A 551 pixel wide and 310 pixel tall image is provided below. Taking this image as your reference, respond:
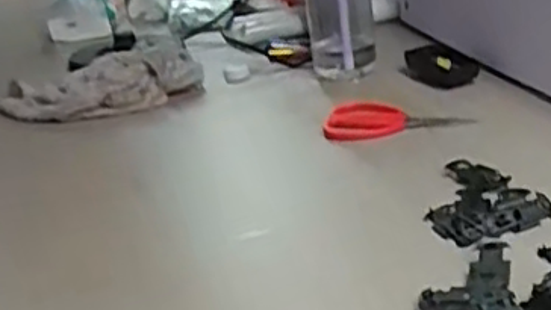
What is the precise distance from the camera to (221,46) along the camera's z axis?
47.52 inches

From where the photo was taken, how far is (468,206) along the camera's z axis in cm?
67.7

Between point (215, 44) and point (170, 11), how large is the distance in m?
0.163

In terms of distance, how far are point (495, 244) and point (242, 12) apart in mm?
682

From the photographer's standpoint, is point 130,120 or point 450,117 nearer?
point 450,117

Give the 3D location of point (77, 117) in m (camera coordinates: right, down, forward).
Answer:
(-0.216, -0.040, 0.995)

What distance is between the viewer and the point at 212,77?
1074 millimetres

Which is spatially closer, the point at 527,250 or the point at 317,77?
the point at 527,250

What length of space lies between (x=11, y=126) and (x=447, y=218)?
0.587 m

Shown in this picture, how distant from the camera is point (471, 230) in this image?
0.632 m

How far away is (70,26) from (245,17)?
0.876 feet

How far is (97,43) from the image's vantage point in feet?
4.094

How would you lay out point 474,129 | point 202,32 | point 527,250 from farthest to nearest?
point 202,32 → point 474,129 → point 527,250

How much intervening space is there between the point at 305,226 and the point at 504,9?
2.161 ft

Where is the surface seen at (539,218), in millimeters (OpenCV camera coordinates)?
(205, 49, 634)

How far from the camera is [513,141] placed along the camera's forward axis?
0.798m

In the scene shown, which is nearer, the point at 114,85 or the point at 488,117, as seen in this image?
the point at 488,117

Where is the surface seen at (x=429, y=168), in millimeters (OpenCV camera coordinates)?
(138, 12, 750)

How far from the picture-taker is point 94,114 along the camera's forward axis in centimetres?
99.0

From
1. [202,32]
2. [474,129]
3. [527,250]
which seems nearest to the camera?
[527,250]

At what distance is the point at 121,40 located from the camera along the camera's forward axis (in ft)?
3.830

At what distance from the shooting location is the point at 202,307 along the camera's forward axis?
29.38 inches

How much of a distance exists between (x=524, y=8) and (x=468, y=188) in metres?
0.626
